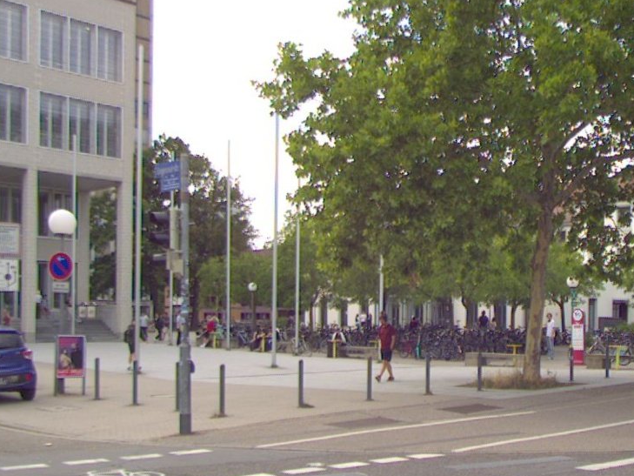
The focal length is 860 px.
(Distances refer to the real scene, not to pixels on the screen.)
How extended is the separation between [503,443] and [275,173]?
21.2 meters

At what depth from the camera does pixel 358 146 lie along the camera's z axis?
15811 mm

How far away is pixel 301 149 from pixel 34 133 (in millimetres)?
35749

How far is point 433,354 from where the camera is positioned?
114ft

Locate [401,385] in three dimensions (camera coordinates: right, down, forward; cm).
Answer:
(202, 334, 2010)

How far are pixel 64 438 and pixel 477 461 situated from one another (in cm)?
601

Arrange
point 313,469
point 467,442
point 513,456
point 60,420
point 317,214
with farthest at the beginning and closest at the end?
point 317,214 > point 60,420 > point 467,442 > point 513,456 > point 313,469

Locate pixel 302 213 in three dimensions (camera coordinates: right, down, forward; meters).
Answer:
(-0.28, -0.50, 19.36)

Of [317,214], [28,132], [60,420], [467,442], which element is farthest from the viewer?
[28,132]

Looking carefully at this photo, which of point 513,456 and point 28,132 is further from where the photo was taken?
point 28,132

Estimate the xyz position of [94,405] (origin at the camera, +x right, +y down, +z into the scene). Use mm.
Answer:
(-4178, 3062, 16732)

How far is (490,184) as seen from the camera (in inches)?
634

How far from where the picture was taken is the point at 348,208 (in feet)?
57.1

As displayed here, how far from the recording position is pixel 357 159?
53.2 feet

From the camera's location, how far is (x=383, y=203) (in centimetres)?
1587

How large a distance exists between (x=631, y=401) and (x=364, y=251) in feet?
21.3

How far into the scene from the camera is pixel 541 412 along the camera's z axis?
14.7 metres

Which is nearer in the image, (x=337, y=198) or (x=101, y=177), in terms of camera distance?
(x=337, y=198)

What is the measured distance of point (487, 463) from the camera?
32.3 ft

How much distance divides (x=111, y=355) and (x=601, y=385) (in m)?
23.6

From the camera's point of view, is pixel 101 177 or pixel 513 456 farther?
pixel 101 177

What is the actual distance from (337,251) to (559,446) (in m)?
7.35

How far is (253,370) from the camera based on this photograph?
29181 mm
